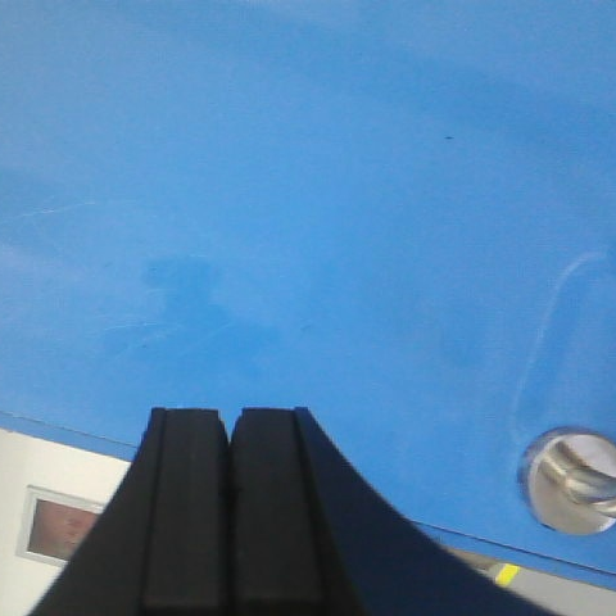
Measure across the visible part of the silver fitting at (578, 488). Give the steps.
Actual span ≈ 4.5 cm
Edges: (578, 429), (578, 535)
Apparent span = 535 − 429 = 106 px
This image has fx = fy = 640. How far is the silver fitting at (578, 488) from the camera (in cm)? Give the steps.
Distance from the camera = focal length × actual span ÷ apparent span = 640 × 4.5 ÷ 106 = 27.2 cm
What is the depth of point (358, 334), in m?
0.272
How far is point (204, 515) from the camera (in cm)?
7.9
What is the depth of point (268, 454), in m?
0.093
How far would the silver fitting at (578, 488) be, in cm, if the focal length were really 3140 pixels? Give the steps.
Distance from the camera = focal length × actual span ÷ apparent span = 3140 × 4.5 ÷ 106 = 133.3 cm
